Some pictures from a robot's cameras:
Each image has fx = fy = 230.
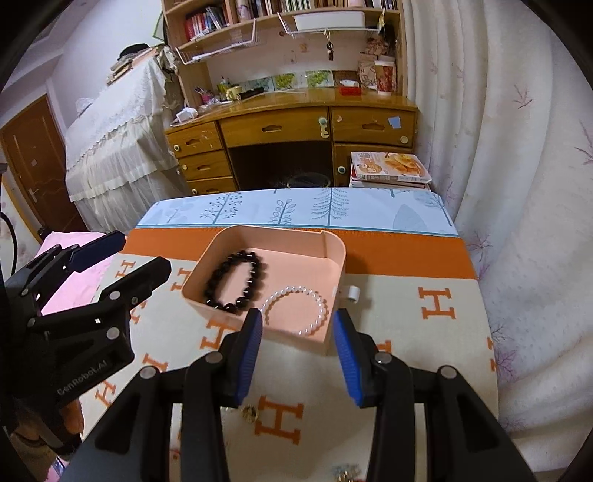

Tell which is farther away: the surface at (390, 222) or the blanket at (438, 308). the surface at (390, 222)
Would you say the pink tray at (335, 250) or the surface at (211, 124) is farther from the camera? the surface at (211, 124)
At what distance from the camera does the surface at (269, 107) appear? 77.3 centimeters
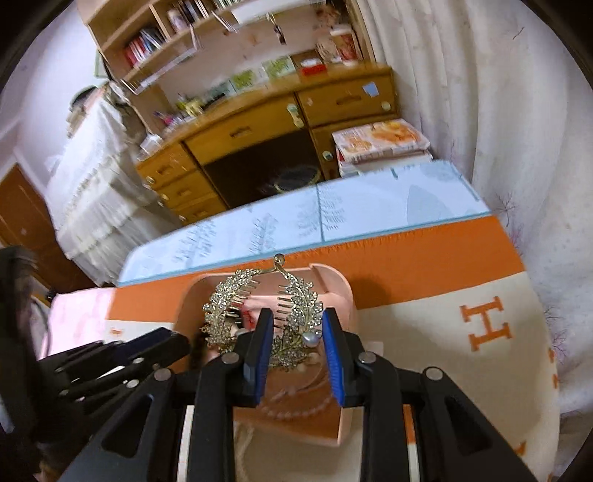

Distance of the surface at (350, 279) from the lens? 21.8 centimeters
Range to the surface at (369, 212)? 26.0 centimeters
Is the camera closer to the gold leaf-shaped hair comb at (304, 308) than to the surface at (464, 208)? yep
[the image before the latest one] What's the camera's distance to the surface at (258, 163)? 120.6 centimeters
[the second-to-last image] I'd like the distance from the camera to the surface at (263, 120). 82.3 centimeters
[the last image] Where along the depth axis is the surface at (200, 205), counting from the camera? 105.2 centimeters
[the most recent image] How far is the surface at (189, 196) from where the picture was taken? 100.4 centimeters
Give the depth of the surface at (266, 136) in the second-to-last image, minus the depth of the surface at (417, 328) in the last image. 70.7 centimeters
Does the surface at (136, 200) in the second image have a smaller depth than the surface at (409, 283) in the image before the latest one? nope
